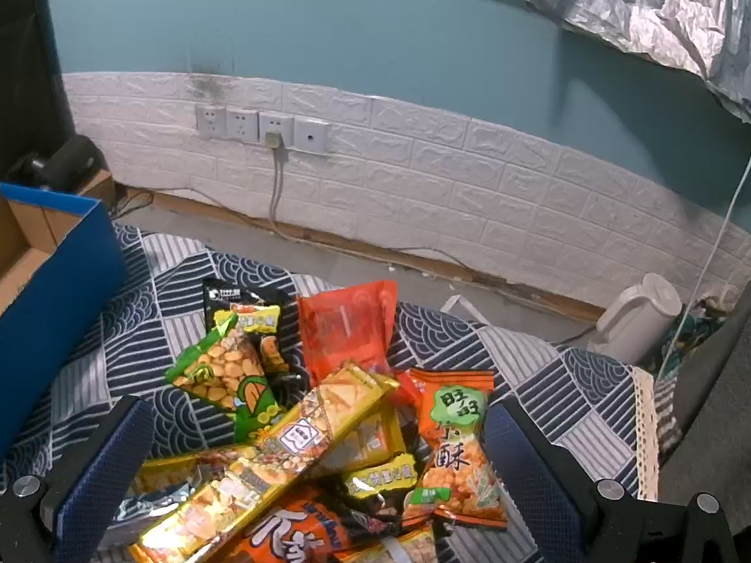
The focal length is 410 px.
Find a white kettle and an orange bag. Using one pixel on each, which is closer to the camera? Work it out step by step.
White kettle: pixel (632, 325), depth ≈ 68.5 cm
Orange bag: pixel (344, 325), depth ≈ 39.1 cm
Depths: 39.1 < 68.5
Closer: orange bag
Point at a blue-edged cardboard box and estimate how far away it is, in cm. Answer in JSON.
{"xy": [16, 328], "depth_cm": 28.8}
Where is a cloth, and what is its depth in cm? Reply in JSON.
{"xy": [589, 402], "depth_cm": 36.0}
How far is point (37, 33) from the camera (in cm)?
75.0
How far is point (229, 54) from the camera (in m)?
0.763
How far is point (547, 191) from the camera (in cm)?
74.1
